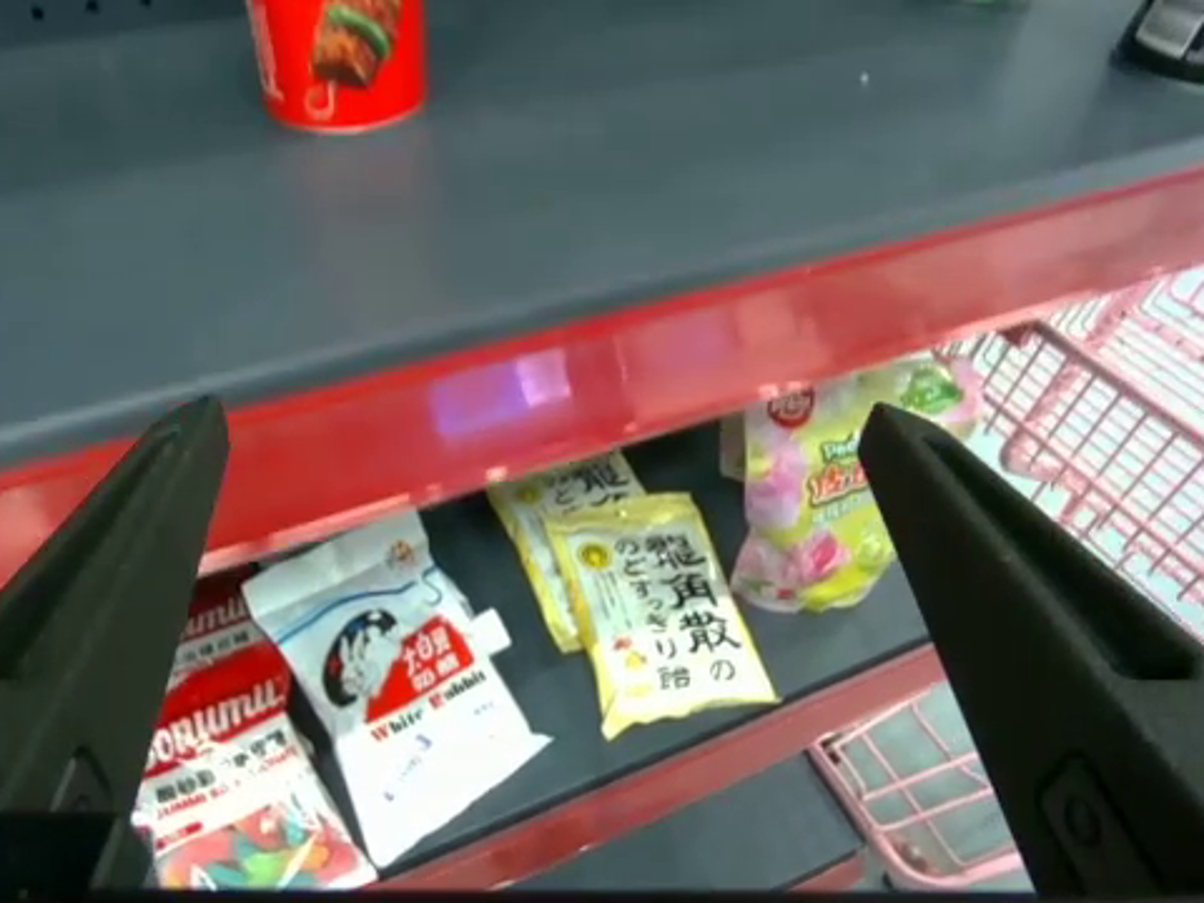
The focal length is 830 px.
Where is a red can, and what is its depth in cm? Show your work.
Location: (334, 46)
Edge pixels: (259, 66), (422, 66)
Size in pixels = 422 - 259 = 163 px
True size ≈ 6.4 cm
Depth = focal length × true size / size in pixels = 830 × 6.4 / 163 = 32.6 cm
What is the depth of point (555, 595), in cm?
65.1
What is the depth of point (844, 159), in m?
0.304
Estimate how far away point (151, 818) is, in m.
0.513
